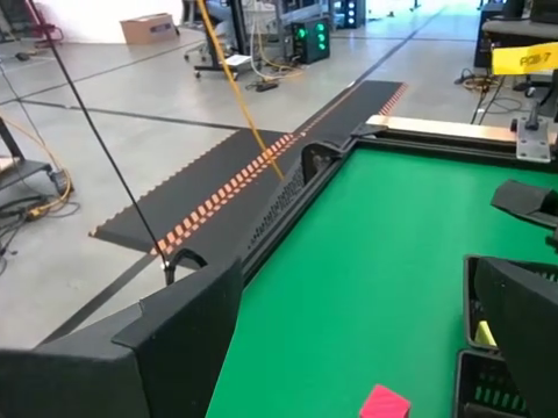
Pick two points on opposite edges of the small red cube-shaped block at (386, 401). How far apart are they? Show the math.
Real size ~ 3.2 cm
Endpoints: (366, 401), (408, 401)
Apparent size = 408 - 366 = 42 px
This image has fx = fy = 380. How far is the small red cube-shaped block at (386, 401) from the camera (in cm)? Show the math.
Distance from the camera = focal length * real size / apparent size = 380 * 3.2 / 42 = 29.0 cm
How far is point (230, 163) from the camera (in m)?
2.50
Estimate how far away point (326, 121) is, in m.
3.00
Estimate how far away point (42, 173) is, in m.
2.52
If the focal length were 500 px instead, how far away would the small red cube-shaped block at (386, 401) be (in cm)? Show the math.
Distance from the camera = focal length * real size / apparent size = 500 * 3.2 / 42 = 38.1 cm
